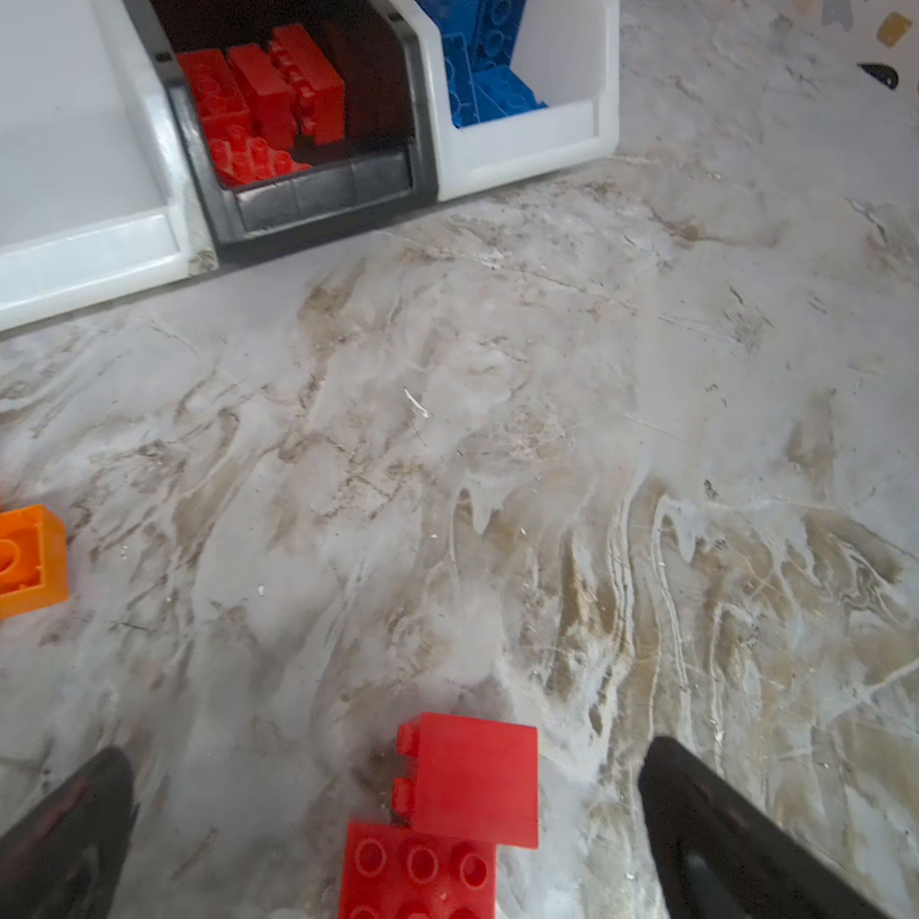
**Question:** A hand reaching in from which edge of the photo is more likely to knock the white bin seen at <4, 151>, left or right?
**Answer:** left

**Question:** If the white bin seen at <4, 151> were pushed to the right in the image, would it end up nearer the photo's centre?
**Answer:** yes

